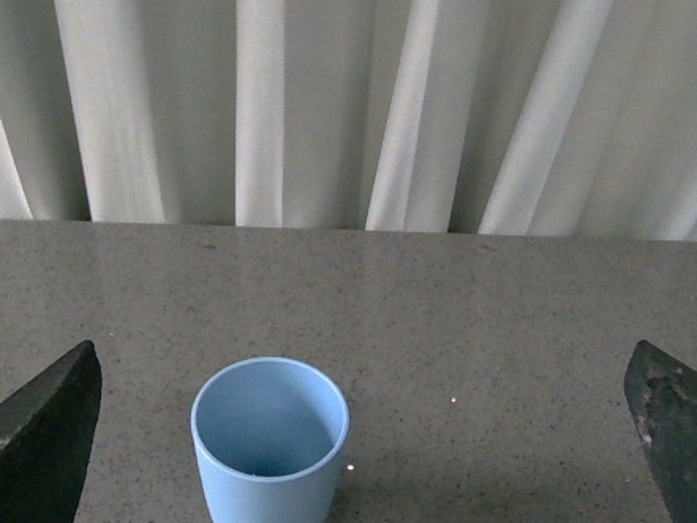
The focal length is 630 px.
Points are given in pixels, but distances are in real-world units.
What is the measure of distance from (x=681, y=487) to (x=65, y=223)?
25.79 inches

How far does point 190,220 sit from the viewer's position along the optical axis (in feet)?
2.232

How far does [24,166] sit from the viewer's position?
23.75 inches

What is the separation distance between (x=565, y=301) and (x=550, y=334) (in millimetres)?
56

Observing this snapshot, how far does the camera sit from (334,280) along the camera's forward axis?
23.45 inches

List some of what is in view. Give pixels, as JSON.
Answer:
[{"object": "empty blue cup", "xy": [267, 468]}]

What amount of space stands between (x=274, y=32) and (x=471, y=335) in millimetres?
308

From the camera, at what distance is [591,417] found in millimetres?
480

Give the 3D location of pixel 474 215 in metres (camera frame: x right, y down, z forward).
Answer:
(0.134, -0.050, 0.688)

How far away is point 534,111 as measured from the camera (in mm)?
590

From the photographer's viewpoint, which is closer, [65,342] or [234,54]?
[65,342]

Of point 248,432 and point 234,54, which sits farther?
point 234,54

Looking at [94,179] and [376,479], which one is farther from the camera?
[94,179]

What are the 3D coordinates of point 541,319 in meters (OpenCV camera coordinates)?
(0.168, 0.051, 0.570)

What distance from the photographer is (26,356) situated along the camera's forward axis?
0.483 metres

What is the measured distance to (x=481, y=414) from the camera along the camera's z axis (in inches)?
18.62

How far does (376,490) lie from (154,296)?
265 mm

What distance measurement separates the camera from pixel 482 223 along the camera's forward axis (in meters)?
0.685
